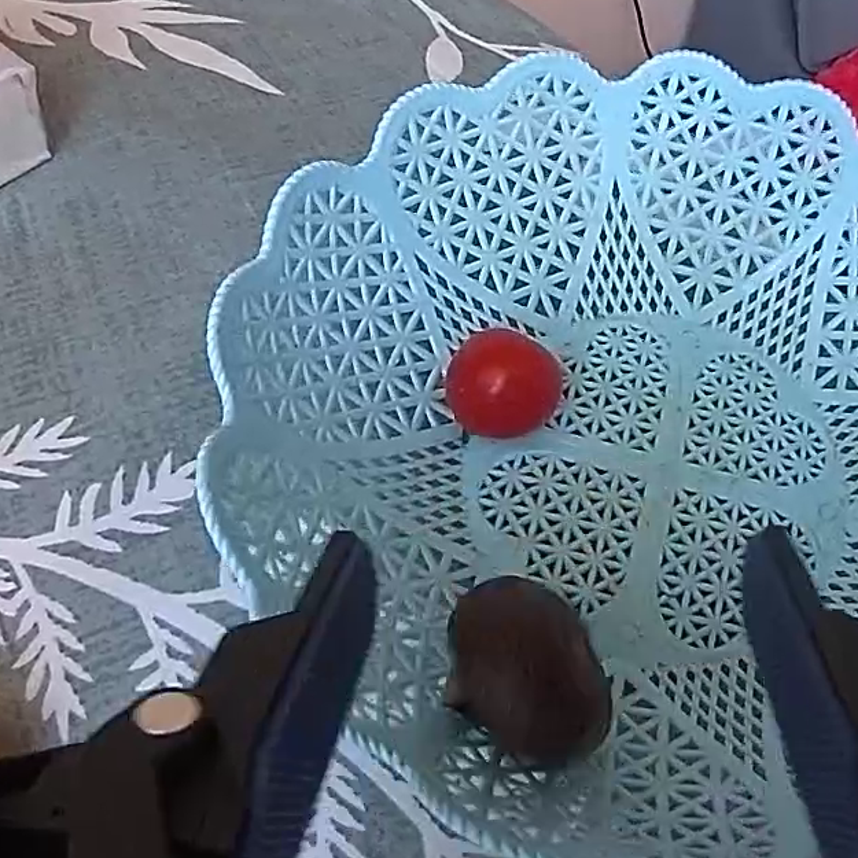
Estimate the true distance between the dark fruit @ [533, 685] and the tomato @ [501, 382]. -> about 3.3 in
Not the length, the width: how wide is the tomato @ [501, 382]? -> about 1.1 in
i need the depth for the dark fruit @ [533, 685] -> about 5.7 in
